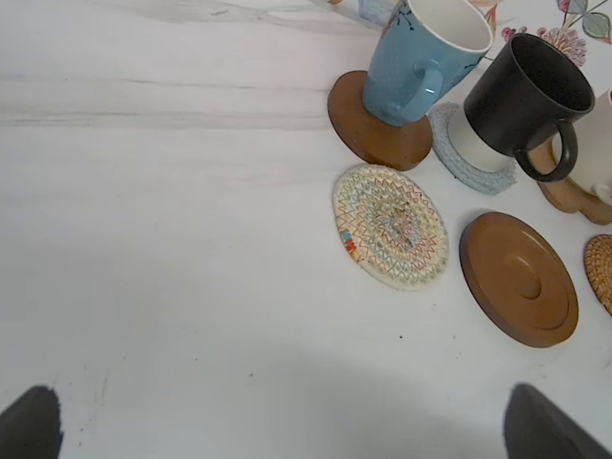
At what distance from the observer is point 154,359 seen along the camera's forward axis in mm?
270

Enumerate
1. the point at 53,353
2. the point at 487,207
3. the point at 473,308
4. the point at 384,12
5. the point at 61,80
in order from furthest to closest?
1. the point at 384,12
2. the point at 487,207
3. the point at 473,308
4. the point at 61,80
5. the point at 53,353

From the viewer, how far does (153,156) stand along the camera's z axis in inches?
12.79

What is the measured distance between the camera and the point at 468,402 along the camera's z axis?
342 millimetres

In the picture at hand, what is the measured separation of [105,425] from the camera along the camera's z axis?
0.247 meters

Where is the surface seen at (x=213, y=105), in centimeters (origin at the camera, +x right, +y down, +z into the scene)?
(-7.8, -9.7, 36.9)

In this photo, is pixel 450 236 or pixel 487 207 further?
pixel 487 207

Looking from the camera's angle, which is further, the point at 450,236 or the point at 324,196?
the point at 450,236

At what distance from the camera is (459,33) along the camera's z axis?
385 mm

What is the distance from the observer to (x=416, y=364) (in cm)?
33.9

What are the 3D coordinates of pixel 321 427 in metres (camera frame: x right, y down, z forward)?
(0.008, 0.106, 0.293)

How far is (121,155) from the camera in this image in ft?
1.032

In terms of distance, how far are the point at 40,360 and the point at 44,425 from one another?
177mm

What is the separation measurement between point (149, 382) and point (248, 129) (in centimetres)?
19.4

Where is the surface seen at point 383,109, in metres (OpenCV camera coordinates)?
(0.069, -0.102, 0.406)

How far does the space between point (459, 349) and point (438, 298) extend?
0.036 meters

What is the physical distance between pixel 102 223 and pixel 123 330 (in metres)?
0.066

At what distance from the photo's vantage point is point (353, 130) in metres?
0.407

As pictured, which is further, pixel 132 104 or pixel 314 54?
pixel 314 54

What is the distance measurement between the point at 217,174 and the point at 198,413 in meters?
0.151

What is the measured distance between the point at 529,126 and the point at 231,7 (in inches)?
11.72

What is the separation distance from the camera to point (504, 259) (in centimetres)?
41.1

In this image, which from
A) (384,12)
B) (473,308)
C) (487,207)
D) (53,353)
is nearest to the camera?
(53,353)
